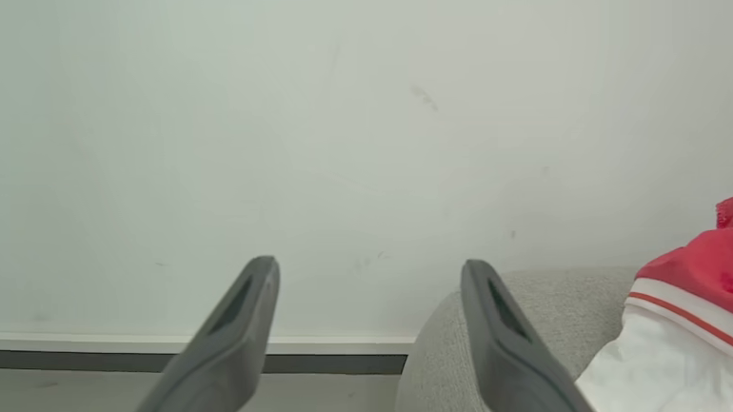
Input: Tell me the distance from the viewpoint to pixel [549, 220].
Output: ~62.6 centimeters.
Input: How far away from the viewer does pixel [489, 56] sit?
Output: ~54.3 centimeters.
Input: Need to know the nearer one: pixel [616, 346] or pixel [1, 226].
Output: Pixel [616, 346].
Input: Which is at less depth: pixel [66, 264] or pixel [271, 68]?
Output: Pixel [271, 68].
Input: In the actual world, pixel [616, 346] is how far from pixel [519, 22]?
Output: ~39.4 centimeters.
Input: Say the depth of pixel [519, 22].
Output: ~52.8 centimeters.
